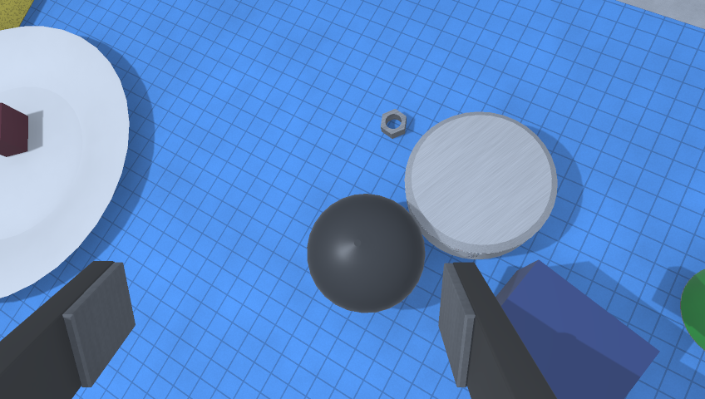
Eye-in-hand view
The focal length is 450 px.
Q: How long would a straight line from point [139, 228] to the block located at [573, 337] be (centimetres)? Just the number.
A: 27.9
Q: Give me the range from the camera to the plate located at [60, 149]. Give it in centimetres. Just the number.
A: 34.0
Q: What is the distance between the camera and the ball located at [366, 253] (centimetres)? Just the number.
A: 22.2
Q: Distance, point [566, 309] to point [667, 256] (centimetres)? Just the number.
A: 9.7
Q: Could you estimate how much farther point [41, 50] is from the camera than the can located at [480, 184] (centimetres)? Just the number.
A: 10.2
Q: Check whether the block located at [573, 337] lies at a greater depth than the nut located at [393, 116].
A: No.
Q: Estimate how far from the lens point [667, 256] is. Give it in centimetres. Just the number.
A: 26.2
